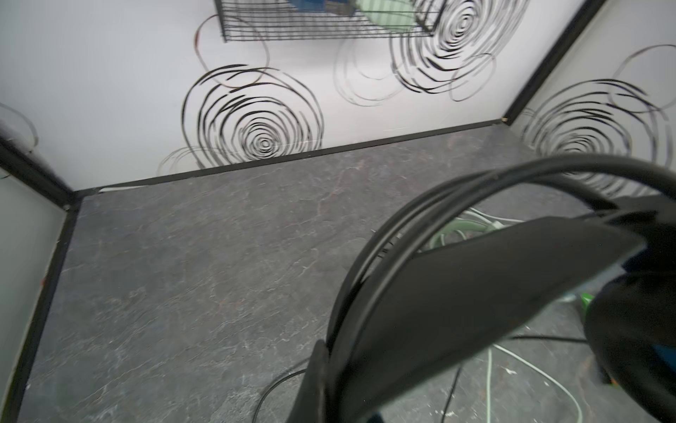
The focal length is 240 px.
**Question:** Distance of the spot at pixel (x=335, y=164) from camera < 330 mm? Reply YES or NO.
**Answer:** NO

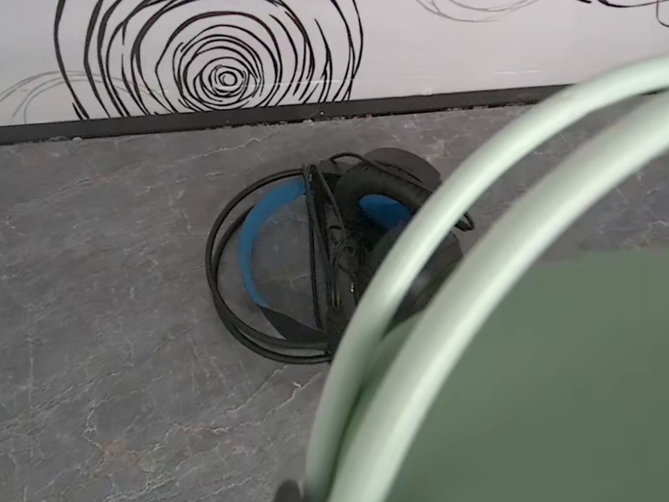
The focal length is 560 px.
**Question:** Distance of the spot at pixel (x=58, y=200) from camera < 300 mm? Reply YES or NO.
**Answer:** NO

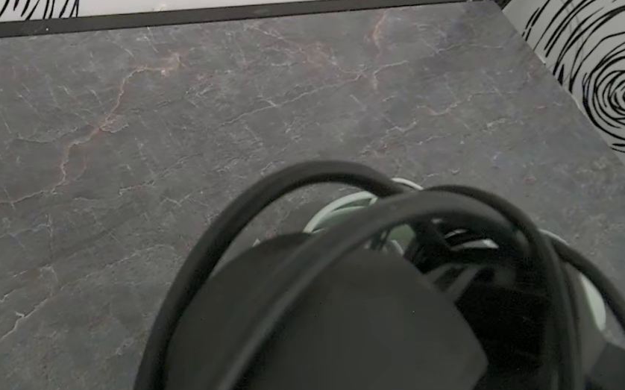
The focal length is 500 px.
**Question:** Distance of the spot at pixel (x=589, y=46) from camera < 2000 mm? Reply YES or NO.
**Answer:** YES

